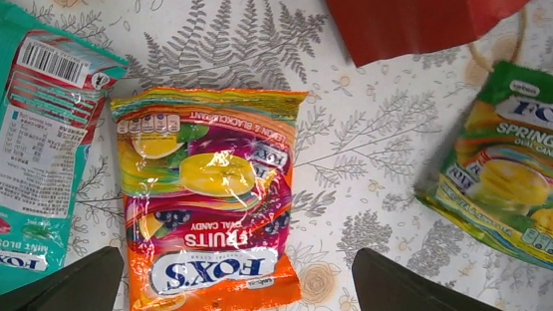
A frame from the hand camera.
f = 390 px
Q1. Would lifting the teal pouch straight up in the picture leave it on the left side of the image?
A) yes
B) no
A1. A

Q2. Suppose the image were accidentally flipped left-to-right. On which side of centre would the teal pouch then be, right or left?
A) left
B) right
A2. B

